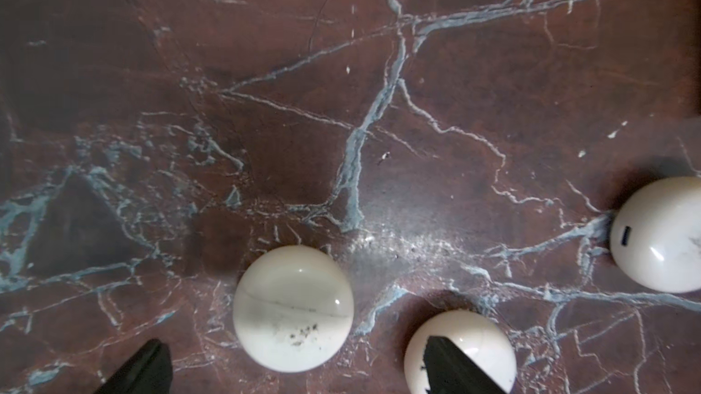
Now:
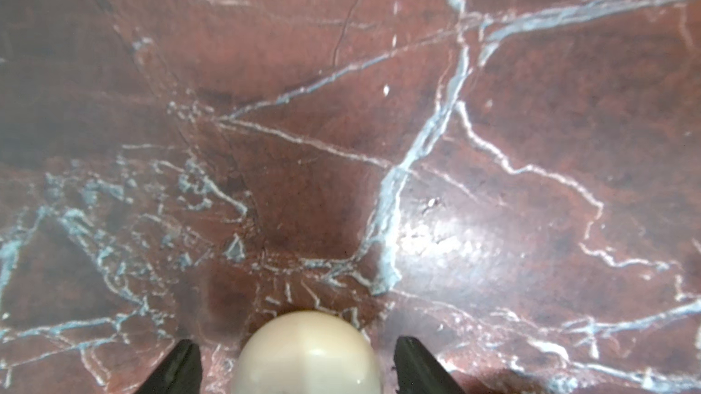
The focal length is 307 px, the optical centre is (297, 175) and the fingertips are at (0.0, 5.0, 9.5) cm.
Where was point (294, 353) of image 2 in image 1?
[283, 274]
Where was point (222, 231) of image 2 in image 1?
[223, 183]
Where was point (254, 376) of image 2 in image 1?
[252, 291]
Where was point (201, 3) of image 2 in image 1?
[208, 1]
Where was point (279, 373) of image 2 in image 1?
[272, 289]
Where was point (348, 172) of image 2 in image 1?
[321, 133]
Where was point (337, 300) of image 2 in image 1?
[315, 237]
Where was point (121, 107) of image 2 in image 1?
[142, 81]
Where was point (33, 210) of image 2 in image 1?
[62, 168]
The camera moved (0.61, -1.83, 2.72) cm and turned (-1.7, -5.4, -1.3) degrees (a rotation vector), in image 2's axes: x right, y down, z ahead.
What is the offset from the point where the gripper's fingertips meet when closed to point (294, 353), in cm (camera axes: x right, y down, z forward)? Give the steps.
In image 1: (283, 274)
Lens distortion: small
Without the rotation = (283, 274) rotated by (1.7, 5.4, 1.3) degrees = (310, 264)
Shift in y = 264 - 353 = -89 px
Pixels from centre = 264 - 175 = 89 px
Depth = (focal length · move down - pixels from centre · move ahead) / shift = (307 · (-1.83) - 89 · 2.72) / (-89) = (-561.81 - 242.08) / (-89) = -803.89 / (-89) = 9.0 cm
Right of the camera ≈ -0.1 cm
Down from the camera ≈ 4.9 cm
From the fingertips = (right, down, depth) - fingertips = (-0.1, 4.9, 9.0) - (0.0, 5.0, 9.5) = (-0.1, -0.1, -0.5) cm
Is that point where the fingertips would close? yes
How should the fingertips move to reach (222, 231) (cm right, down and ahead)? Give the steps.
In image 1: (223, 183)
Lens distortion: small
Without the rotation = (223, 183) rotated by (1.7, 5.4, 1.3) degrees = (253, 172)
Shift in y = 172 - 231 = -59 px
Pixels from centre = 172 - 175 = -3 px
Depth = (focal length · move down - pixels from centre · move ahead) / shift = (307 · (-1.83) - (-3) · 2.72) / (-59) = (-561.81 - (-8.16)) / (-59) = -553.65 / (-59) = 9.4 cm
Right of the camera = (x - centre x) · depth / focal length = (222 - 297) · 9.4 / 307 = -2.3 cm
Down from the camera = (y - centre y) · depth / focal length = (231 - 175) · 9.4 / 307 = 1.7 cm
From the fingertips = (right, down, depth) - fingertips = (-2.3, 1.7, 9.4) - (0.0, 5.0, 9.5) = (-2.3, -3.3, -0.1) cm
Is that point where the fingertips would close? no
